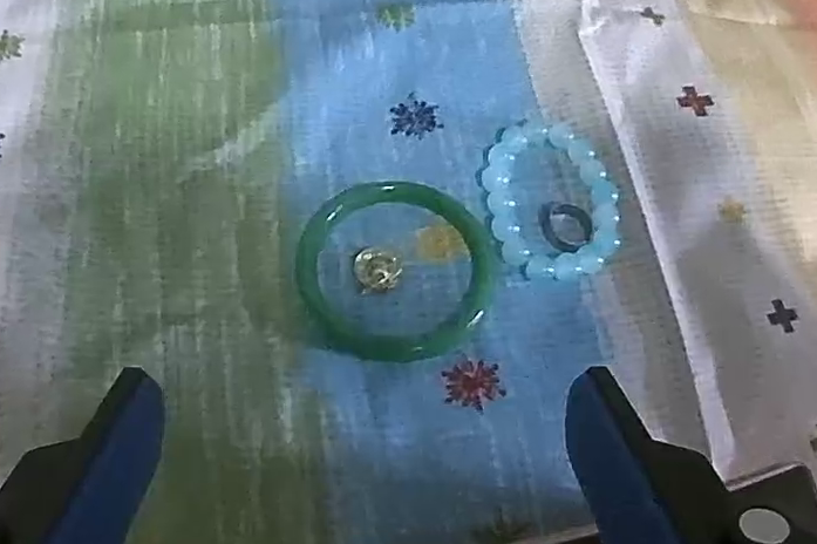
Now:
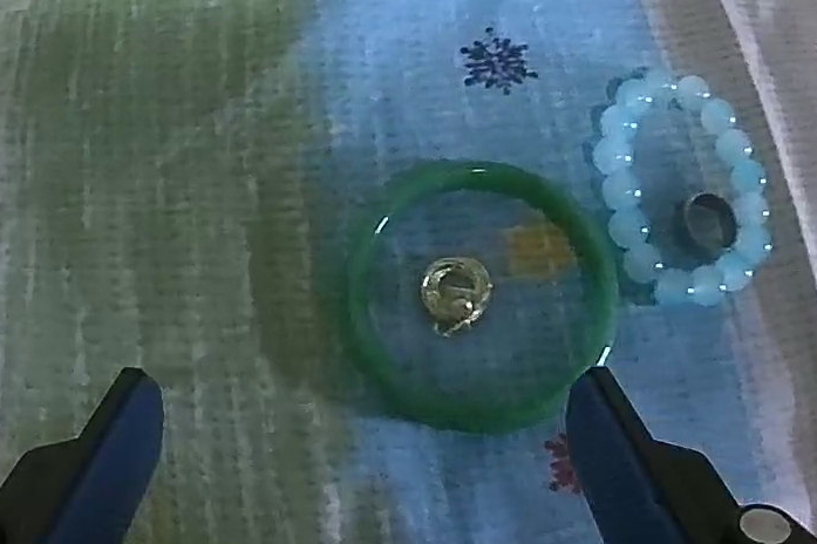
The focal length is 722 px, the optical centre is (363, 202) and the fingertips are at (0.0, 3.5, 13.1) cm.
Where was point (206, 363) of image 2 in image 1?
[205, 310]
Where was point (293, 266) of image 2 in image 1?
[268, 251]
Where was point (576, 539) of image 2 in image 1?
[463, 439]
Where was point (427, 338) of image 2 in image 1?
[358, 298]
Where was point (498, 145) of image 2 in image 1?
[414, 173]
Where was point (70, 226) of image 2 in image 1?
[115, 222]
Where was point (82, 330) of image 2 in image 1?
[121, 288]
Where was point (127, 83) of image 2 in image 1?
[156, 128]
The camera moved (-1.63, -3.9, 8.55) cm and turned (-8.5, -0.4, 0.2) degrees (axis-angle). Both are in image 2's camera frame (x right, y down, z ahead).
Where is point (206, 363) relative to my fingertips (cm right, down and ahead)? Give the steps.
In image 1: (205, 310)
Lens distortion: small
Corrected for the turn = (205, 310) rotated by (8.5, 0.4, -0.2) degrees = (212, 203)
Shift in y = 203 - 363 = -160 px
Pixels from centre = 203 - 202 = 1 px
Depth = (focal length · move down - pixels from centre · move ahead) / shift = (722 · (-3.9) - 1 · 8.55) / (-160) = (-2815.8 - 8.55) / (-160) = -2824.35 / (-160) = 17.7 cm
Right of the camera ≈ -4.0 cm
Down from the camera ≈ 4.1 cm
Offset = (right, down, depth) - fingertips = (-4.0, 4.1, 17.7) - (0.0, 3.5, 13.1) = (-4.0, 0.6, 4.6) cm
Between the fingers? no
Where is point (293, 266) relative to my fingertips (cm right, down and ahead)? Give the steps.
In image 1: (268, 251)
Lens distortion: small
Corrected for the turn = (268, 251) rotated by (8.5, 0.4, -0.2) degrees = (273, 144)
Shift in y = 144 - 266 = -122 px
Pixels from centre = 144 - 202 = -58 px
Depth = (focal length · move down - pixels from centre · move ahead) / shift = (722 · (-3.9) - (-58) · 8.55) / (-122) = (-2815.8 - (-495.9)) / (-122) = -2319.9 / (-122) = 19.0 cm
Right of the camera = (x - centre x) · depth / focal length = (293 - 363) · 19.0 / 722 = -1.8 cm
Down from the camera = (y - centre y) · depth / focal length = (266 - 202) · 19.0 / 722 = 1.7 cm
Offset = (right, down, depth) - fingertips = (-1.8, 1.7, 19.0) - (0.0, 3.5, 13.1) = (-1.8, -1.8, 5.9) cm
Between the fingers? no
